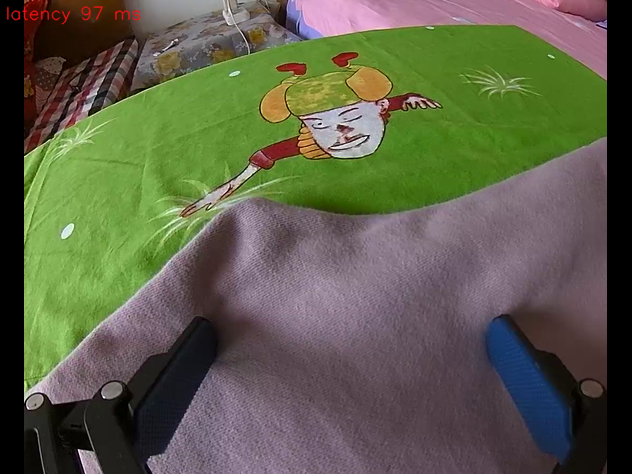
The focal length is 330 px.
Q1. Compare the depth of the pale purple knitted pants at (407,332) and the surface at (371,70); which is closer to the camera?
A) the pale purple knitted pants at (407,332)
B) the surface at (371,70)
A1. A) the pale purple knitted pants at (407,332)

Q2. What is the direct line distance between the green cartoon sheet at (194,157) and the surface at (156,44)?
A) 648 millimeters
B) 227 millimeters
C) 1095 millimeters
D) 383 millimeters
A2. C) 1095 millimeters

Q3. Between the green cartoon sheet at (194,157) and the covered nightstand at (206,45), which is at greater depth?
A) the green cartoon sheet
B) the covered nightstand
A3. B) the covered nightstand

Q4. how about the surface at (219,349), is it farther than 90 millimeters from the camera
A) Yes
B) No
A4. A) Yes

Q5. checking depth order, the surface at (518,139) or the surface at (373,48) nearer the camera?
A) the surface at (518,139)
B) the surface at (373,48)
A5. A) the surface at (518,139)

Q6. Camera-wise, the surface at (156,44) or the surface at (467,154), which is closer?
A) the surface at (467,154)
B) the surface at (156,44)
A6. A) the surface at (467,154)

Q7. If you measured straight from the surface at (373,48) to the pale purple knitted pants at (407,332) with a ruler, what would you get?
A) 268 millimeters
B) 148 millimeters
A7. A) 268 millimeters

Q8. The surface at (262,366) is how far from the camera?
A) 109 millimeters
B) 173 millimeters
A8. A) 109 millimeters

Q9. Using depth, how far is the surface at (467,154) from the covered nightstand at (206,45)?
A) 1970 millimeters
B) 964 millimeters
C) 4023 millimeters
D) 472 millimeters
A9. B) 964 millimeters

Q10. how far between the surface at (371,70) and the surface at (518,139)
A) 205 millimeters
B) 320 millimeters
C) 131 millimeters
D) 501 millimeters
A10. C) 131 millimeters

